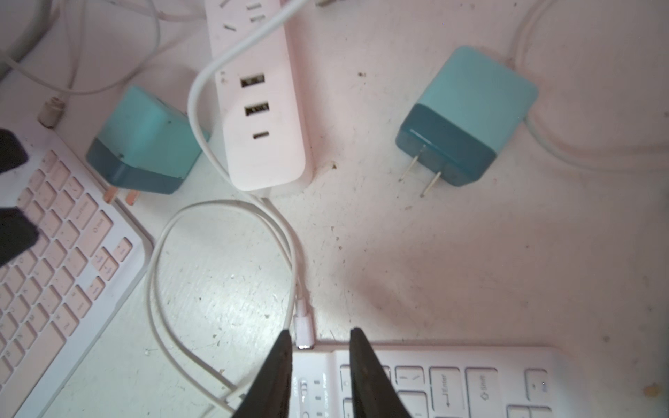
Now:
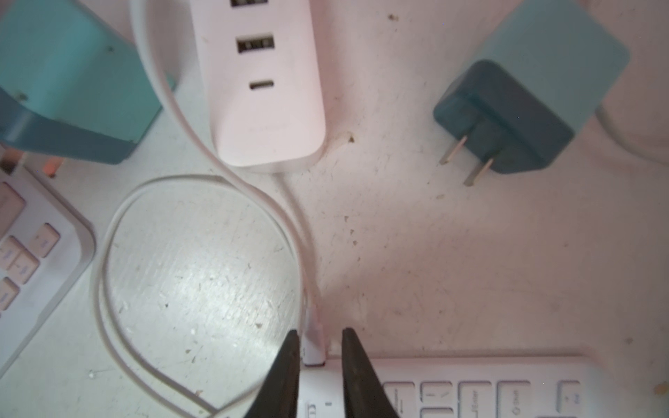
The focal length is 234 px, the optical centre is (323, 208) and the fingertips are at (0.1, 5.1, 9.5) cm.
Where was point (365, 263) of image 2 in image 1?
[349, 264]
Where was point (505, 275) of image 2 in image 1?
[471, 273]
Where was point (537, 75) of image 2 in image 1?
[460, 112]
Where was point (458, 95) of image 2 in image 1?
[403, 130]
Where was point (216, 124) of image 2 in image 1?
[231, 163]
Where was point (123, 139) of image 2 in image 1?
[175, 176]
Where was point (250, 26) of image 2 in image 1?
[253, 98]
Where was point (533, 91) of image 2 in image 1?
[458, 124]
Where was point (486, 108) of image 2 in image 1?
[422, 138]
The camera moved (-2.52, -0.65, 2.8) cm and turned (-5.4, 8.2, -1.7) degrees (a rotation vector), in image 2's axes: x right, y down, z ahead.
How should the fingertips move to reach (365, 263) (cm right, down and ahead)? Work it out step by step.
Match in image 1: (349, 264)
Lens distortion: small
Without the rotation = (349, 264) rotated by (5.4, -8.2, 1.7) degrees = (314, 241)
Shift in x = 314 - 365 = -51 px
Pixels from centre = 314 - 323 = -9 px
Depth = (focal length * move right - pixels from centre * move ahead) / shift = (234 * (-2.52) - (-9) * 2.8) / (-51) = (-589.68 - (-25.2)) / (-51) = -564.48 / (-51) = 11.1 cm
Right of the camera ≈ 2.0 cm
Down from the camera ≈ 2.4 cm
Offset = (right, down, depth) - fingertips = (2.0, 2.4, 11.1) - (0.1, 5.1, 9.5) = (1.9, -2.7, 1.6) cm
Would the fingertips close on that exact spot? no
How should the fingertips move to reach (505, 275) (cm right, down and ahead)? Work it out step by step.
Match in image 1: (471, 273)
Lens distortion: small
Without the rotation = (471, 273) rotated by (5.4, -8.2, 1.7) degrees = (424, 249)
Shift in x = 424 - 505 = -81 px
Pixels from centre = 424 - 323 = 101 px
Depth = (focal length * move right - pixels from centre * move ahead) / shift = (234 * (-2.52) - 101 * 2.8) / (-81) = (-589.68 - 282.8) / (-81) = -872.48 / (-81) = 10.8 cm
Right of the camera ≈ 8.4 cm
Down from the camera ≈ 2.9 cm
Offset = (right, down, depth) - fingertips = (8.4, 2.9, 10.8) - (0.1, 5.1, 9.5) = (8.3, -2.2, 1.3) cm
Would the fingertips close on that exact spot? no
